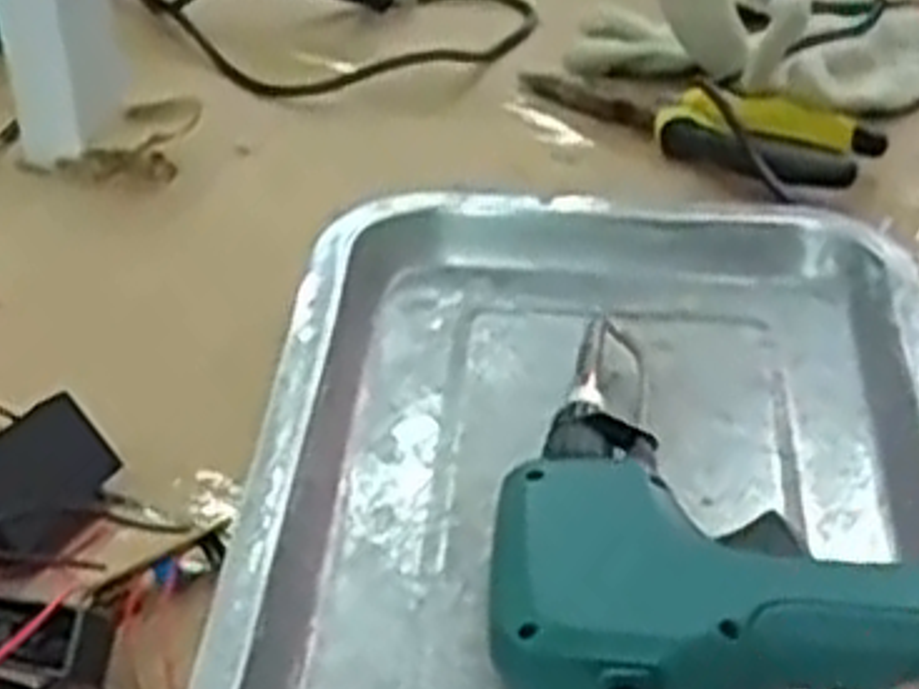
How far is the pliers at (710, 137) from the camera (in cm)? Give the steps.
Edges: (524, 85), (887, 151)
True span across the line of sight ≈ 15.1 cm
Span in the image = √((887 - 524)² + (151 - 85)²) = 369 px
Focal length ≈ 1560 px
Distance = focal length · true span / span in the image = 1560 · 15.1 / 369 = 63.8 cm
